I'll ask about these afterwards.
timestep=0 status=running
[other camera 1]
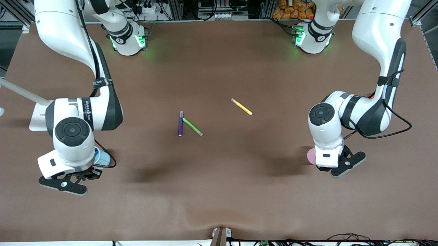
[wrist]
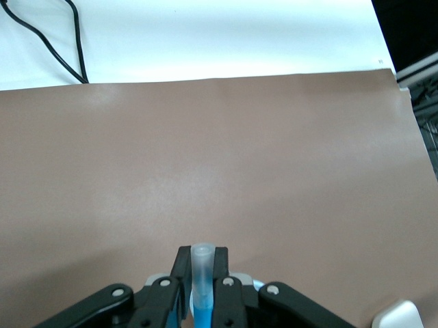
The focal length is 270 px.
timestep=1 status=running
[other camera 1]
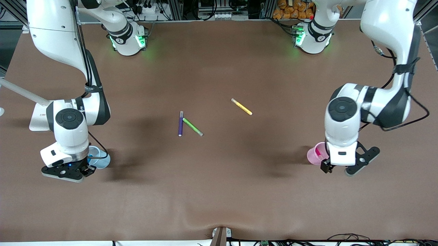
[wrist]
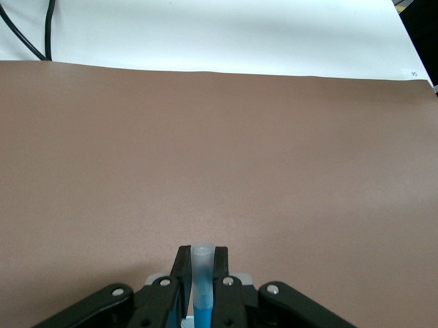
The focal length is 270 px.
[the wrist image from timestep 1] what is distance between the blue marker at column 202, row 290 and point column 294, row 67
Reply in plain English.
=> Best guess: 0.418 m.
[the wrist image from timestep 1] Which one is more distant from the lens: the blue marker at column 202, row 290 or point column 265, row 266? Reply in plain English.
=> Point column 265, row 266 sits farther back.
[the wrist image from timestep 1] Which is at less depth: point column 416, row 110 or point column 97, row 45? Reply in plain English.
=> Point column 97, row 45 is closer to the camera.
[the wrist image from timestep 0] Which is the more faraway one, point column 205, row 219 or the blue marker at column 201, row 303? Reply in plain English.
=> That would be point column 205, row 219.
